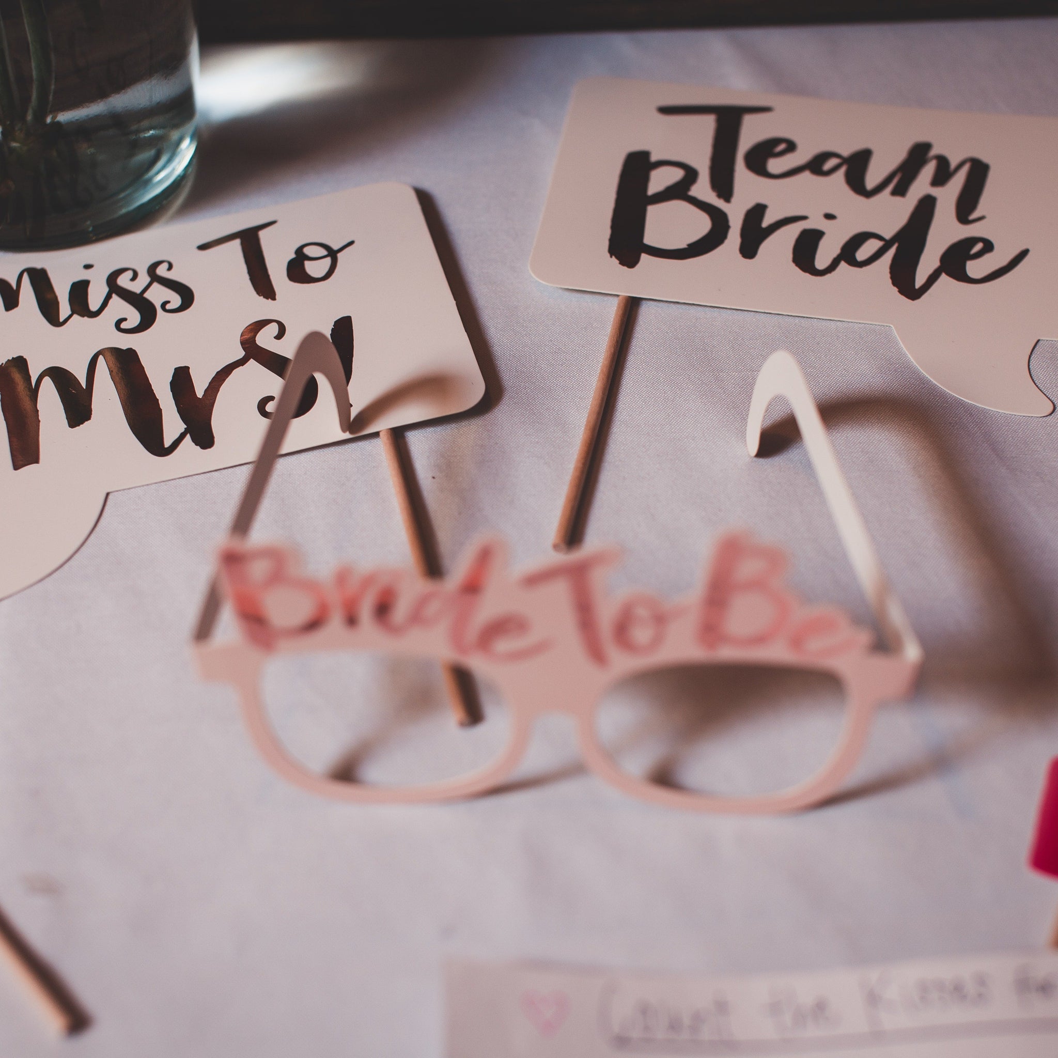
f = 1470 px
the wooden dowel stick at pixel <425, 567> range from camera: 35.0 centimetres
the glasses temple arm at pixel <835, 493> camera distance: 31.3 centimetres
pixel <942, 252> observed depth: 41.5 centimetres
less depth (pixel <985, 218> vs the pink paper glasses at pixel <560, 624>): the pink paper glasses at pixel <560, 624>
pixel <81, 211> depth from viewpoint: 41.6 centimetres
